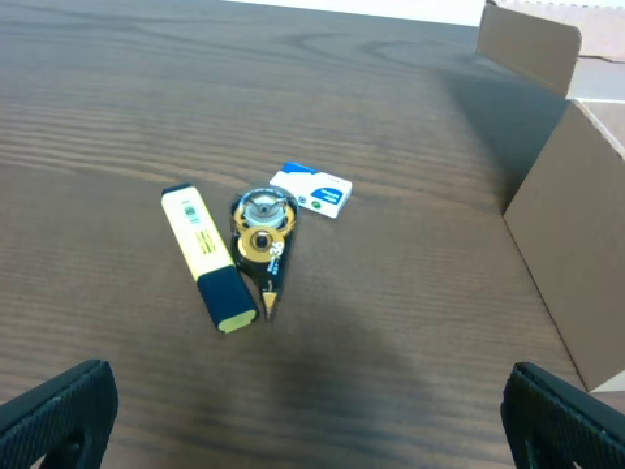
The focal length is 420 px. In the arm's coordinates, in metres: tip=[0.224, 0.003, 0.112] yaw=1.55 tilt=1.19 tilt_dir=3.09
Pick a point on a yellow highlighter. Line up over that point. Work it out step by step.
Yellow highlighter: pixel (223, 292)
Going straight down, the gripper lands: below the image
Error right in the image ≈ -0.037 m
Error up in the image ≈ 0.097 m
Image right, in the arm's axes = (cos(yaw), sin(yaw)) = (cos(1.55), sin(1.55)) = (0.021, 1.000)
Image up, in the arm's axes = (-sin(yaw), cos(yaw)) = (-1.000, 0.021)
Move = error right × image right + error up × image up = -0.037 × (0.021, 1.000) + 0.097 × (-1.000, 0.021) = (-0.098, -0.035) m
Target = tip + move = (0.224, 0.003) + (-0.098, -0.035) = (0.126, -0.032) m
Distance to move = √((-0.098)² + (-0.035)²) = 0.104 m
Lined up before moving (within 0.02 m)? 0.104 ≥ 0.02, so no
